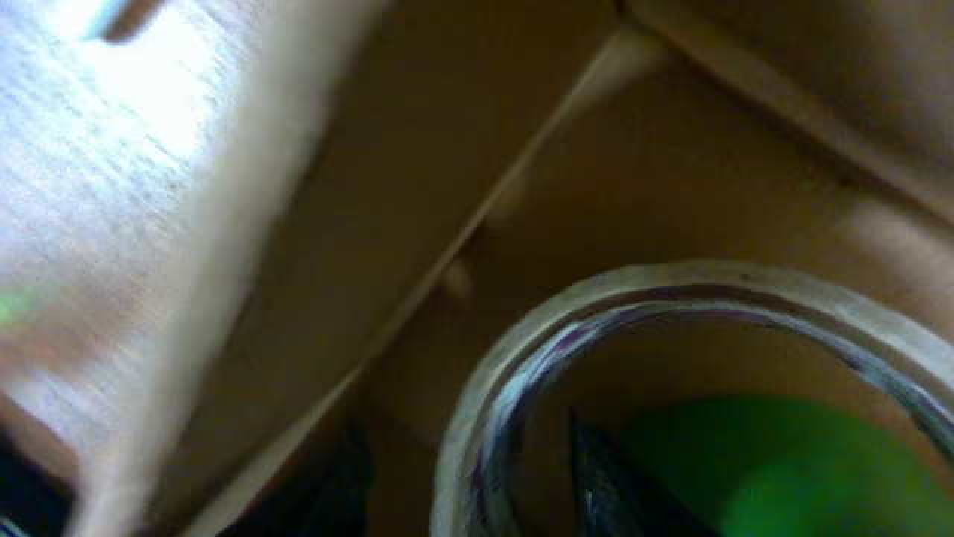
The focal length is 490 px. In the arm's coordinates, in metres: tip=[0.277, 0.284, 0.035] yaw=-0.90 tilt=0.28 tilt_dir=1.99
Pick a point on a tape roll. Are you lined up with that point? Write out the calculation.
Tape roll: at (596, 300)
Going straight down, the gripper lands at: (516, 337)
Gap right in the picture ≈ 0.021 m
Gap up in the picture ≈ 0.014 m
Picture right, in the arm's axes = (cos(yaw), sin(yaw)) = (cos(-0.90), sin(-0.90)) = (0.622, -0.783)
Picture up, in the arm's axes = (-sin(yaw), cos(yaw)) = (0.783, 0.622)
Move = gap right × picture right + gap up × picture up = 0.021 × (0.622, -0.783) + 0.014 × (0.783, 0.622) = (0.024, -0.008) m
Target = tip + move = (0.277, 0.284) + (0.024, -0.008) = (0.301, 0.276) m
Distance to move = √(0.024² + (-0.008)²) = 0.025 m
Lined up (within 0.02 m)? 0.025 ≥ 0.02, so no
